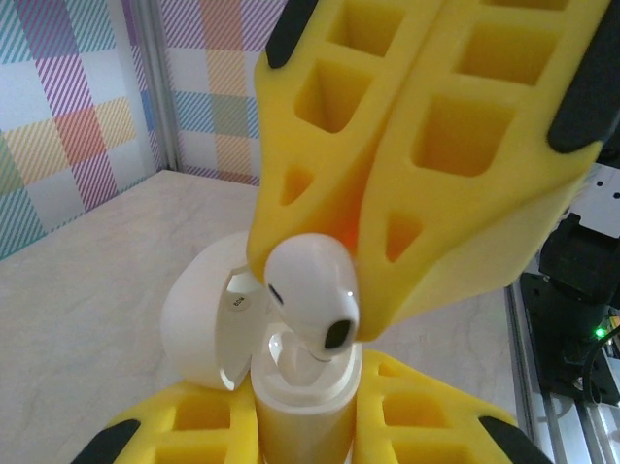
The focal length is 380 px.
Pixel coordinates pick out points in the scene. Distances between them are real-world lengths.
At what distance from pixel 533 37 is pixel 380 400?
0.06 m

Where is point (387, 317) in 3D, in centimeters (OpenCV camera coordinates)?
(1.0, 1.2, 5.2)

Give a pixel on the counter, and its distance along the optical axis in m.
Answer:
[87, 320], 0.460 m

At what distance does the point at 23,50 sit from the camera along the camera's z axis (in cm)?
56.7

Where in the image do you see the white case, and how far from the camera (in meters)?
(301, 397), 0.062 meters

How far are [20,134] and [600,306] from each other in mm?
814

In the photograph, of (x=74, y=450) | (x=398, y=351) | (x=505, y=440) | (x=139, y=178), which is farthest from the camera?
(x=139, y=178)

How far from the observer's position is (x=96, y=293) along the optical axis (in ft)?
1.65

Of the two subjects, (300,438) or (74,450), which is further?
(74,450)

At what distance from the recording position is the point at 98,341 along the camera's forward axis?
0.43 meters

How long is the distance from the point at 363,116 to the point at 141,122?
2.915 feet

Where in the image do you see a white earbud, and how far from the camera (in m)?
[312, 301], 0.050 m

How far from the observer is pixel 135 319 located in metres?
0.46

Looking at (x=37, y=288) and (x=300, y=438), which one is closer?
(x=300, y=438)

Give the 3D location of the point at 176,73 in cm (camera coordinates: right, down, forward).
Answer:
(-28.9, -34.4, 81.9)

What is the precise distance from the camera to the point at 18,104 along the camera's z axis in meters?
0.57

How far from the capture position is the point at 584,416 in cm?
37.0

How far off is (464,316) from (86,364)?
0.45 metres

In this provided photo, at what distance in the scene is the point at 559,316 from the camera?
0.43 meters

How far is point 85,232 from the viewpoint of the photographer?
633 millimetres

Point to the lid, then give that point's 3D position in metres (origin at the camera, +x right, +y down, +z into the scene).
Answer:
(198, 314), at (-0.018, 0.013, 0.062)
